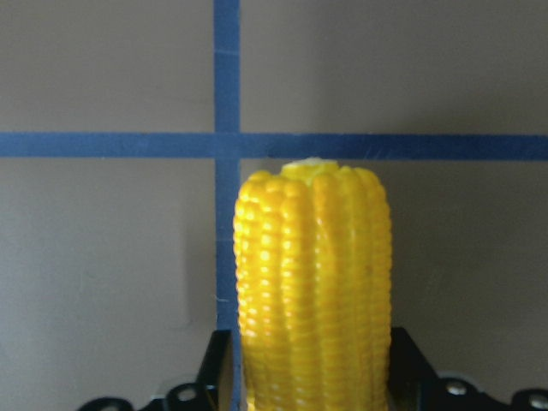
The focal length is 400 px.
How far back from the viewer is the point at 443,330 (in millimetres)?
161

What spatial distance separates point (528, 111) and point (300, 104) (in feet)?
0.282

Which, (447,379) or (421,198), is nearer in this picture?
(447,379)

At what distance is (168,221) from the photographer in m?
0.158

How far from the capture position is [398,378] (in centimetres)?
12.3

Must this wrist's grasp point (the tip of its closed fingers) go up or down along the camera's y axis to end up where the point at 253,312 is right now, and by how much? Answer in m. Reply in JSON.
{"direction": "up", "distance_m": 0.026}

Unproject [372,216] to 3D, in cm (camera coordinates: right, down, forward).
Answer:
(2.8, 0.3, 11.7)

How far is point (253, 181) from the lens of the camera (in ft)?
0.401

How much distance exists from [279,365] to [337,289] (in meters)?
0.029

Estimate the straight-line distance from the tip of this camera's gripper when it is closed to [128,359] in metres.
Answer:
0.075

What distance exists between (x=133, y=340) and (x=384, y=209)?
0.383ft

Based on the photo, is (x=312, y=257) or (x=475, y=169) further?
(x=475, y=169)

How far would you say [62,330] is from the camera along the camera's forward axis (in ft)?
0.544

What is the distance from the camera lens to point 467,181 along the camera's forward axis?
15.3cm

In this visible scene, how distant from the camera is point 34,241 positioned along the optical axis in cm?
16.1

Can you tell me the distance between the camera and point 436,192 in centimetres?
15.4

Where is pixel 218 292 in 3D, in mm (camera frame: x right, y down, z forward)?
(-24, 36, 161)

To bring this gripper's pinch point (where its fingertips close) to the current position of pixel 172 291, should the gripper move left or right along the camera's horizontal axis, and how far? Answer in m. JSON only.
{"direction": "left", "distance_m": 0.055}

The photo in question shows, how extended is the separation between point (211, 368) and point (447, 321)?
3.81 inches

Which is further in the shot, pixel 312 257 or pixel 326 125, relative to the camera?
pixel 326 125

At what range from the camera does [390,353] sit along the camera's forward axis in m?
0.129

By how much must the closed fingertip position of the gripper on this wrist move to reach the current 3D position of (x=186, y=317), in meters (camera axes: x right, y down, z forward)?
(-0.050, -0.012, 0.003)

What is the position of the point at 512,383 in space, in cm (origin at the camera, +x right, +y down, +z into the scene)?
(9.7, 7.4, 16.3)

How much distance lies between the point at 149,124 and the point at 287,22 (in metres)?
0.065

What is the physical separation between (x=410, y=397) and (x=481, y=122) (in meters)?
0.101
